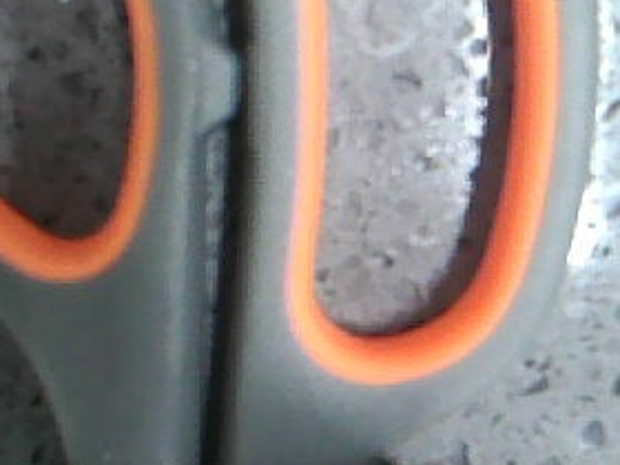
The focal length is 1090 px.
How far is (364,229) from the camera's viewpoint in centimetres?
11.9

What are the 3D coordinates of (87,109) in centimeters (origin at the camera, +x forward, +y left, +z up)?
(11.5, 2.4, 1.3)

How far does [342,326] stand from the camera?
12.1 cm

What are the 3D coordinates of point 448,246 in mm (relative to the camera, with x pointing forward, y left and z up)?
(120, -15, -2)

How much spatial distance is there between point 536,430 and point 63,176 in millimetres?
59

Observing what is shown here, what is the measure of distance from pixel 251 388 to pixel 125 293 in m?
0.016

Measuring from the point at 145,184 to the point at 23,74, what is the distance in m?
0.021

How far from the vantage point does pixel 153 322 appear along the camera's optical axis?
10.6cm

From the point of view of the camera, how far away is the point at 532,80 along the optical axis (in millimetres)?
113

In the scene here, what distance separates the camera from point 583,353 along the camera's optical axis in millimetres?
122

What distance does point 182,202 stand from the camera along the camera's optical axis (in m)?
0.105

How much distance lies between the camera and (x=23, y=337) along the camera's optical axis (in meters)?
0.107

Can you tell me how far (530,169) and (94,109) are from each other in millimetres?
46

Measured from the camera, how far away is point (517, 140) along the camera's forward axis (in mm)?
114

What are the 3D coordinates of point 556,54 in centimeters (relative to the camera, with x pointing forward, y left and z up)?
(11.2, -2.4, 1.8)

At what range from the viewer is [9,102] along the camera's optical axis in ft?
0.377

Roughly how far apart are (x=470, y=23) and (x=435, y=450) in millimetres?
47
